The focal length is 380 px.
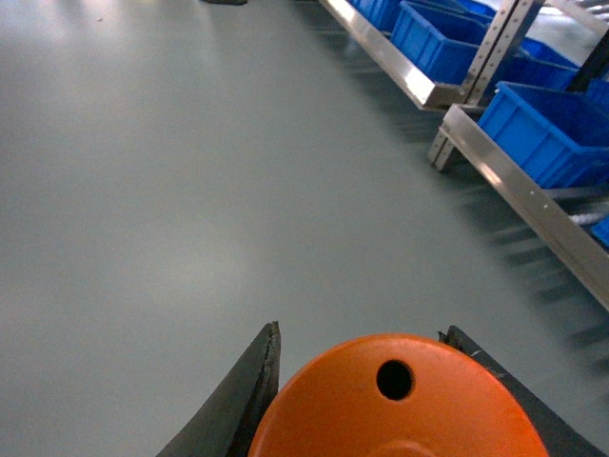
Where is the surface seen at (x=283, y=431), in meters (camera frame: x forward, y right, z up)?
(0.063, -0.005, -0.032)

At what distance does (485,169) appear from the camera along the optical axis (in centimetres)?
129.9

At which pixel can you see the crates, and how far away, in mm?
[553, 129], 1092 mm

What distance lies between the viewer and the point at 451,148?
64.34 inches

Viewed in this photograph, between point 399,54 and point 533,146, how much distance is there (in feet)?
2.47

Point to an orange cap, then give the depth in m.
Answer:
(396, 405), 0.063 m

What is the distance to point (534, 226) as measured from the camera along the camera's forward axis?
1.18 meters

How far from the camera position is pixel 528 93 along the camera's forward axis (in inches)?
52.08

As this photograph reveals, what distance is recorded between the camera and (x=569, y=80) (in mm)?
1792

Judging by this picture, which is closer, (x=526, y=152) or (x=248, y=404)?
(x=248, y=404)

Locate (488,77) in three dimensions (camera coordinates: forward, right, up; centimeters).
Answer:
(140.4, 66.1, 59.2)

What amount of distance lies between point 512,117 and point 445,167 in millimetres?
518

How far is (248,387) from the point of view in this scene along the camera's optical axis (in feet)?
0.23

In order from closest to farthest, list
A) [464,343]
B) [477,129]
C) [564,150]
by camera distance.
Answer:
[464,343] → [564,150] → [477,129]

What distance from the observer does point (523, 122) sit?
1185 millimetres

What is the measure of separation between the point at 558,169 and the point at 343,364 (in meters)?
1.30

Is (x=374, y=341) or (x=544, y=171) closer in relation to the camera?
(x=374, y=341)

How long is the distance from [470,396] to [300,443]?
29 mm

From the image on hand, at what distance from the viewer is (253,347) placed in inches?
3.60
